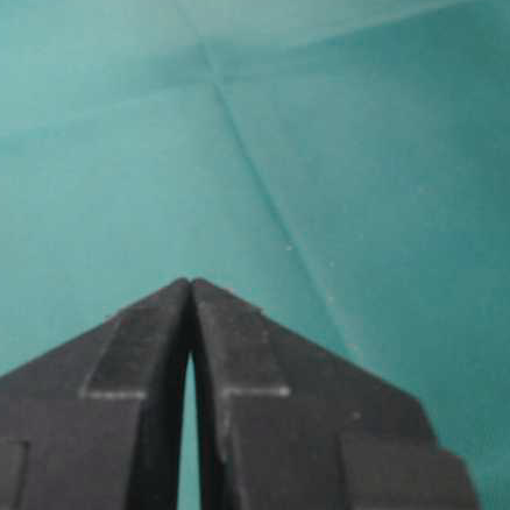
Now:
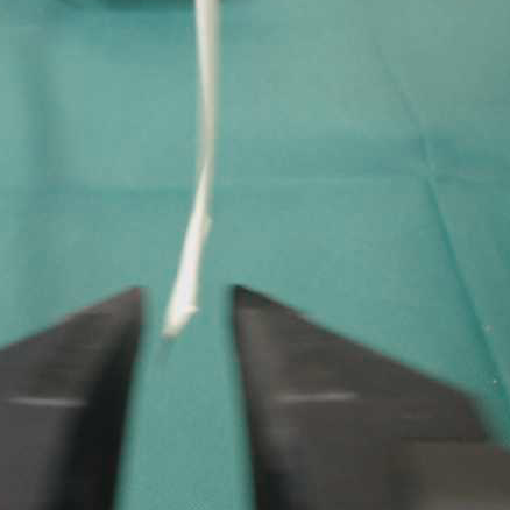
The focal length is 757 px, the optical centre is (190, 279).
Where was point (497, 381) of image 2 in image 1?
[293, 250]
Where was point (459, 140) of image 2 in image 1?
[238, 39]
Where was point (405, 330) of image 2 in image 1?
[206, 224]
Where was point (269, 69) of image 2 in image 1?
[52, 11]
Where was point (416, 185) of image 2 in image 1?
[203, 90]
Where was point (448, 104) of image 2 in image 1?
[225, 8]
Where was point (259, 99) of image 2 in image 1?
[45, 42]
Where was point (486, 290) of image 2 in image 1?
[275, 171]
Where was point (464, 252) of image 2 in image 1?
[252, 141]
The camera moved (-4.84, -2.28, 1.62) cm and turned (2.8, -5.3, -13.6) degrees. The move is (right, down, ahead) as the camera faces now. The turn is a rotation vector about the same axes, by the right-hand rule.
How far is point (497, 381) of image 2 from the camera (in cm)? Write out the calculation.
Same point in image 1: (293, 250)
Lens distortion: small
Without the rotation = (293, 250) rotated by (-2.8, 5.3, 13.6) degrees = (364, 320)
Parallax in x = 364 − 497 = -133 px
Pixels from centre = 364 − 190 = 174 px
Depth = (focal length × move right − pixels from centre × move ahead) / parallax = (757 × (-4.84) − 174 × 1.62) / (-133) = (-3663.88 − 281.88) / (-133) = -3945.76 / (-133) = 29.7 cm
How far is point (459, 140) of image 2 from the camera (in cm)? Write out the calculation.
Same point in image 1: (238, 39)
Lens distortion: small
Without the rotation = (238, 39) rotated by (-2.8, 5.3, 13.6) degrees = (358, 102)
Parallax in x = 358 − 459 = -101 px
Pixels from centre = 358 − 190 = 168 px
Depth = (focal length × move right − pixels from centre × move ahead) / parallax = (757 × (-4.84) − 168 × 1.62) / (-101) = (-3663.88 − 272.16) / (-101) = -3936.04 / (-101) = 39.0 cm
